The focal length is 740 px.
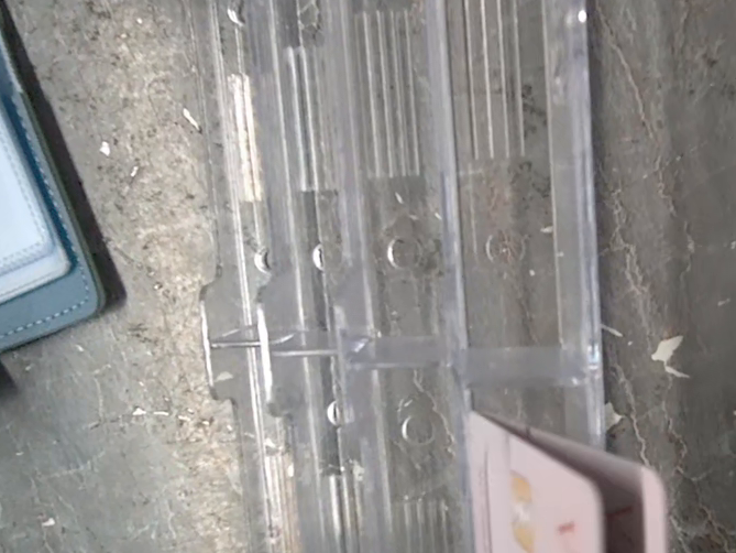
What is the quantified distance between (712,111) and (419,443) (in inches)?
4.65

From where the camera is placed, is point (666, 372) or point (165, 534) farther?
point (165, 534)

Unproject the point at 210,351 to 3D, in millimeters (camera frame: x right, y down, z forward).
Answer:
(-41, 21, 231)

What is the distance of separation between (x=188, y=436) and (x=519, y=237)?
0.11 m

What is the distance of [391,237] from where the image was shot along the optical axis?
213mm

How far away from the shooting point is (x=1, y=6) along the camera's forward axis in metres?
0.24

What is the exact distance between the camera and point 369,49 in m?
0.21

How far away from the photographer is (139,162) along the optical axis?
23.4 centimetres

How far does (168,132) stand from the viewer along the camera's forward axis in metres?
0.23

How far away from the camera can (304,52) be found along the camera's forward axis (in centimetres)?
21.8

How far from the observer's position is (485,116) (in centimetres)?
20.4

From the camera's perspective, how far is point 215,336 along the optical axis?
9.07 inches

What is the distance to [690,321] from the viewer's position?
0.19 meters

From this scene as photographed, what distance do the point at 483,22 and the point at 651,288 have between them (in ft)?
0.26

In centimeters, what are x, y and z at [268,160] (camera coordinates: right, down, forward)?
(-2.4, -2.9, 22.3)

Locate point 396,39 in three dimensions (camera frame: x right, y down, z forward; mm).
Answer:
(10, -58, 210)

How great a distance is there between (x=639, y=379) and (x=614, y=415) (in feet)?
0.04

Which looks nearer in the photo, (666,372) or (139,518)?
(666,372)

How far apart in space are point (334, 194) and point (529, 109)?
0.06 metres

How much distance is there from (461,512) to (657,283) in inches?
3.27

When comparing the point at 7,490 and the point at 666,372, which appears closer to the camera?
the point at 666,372
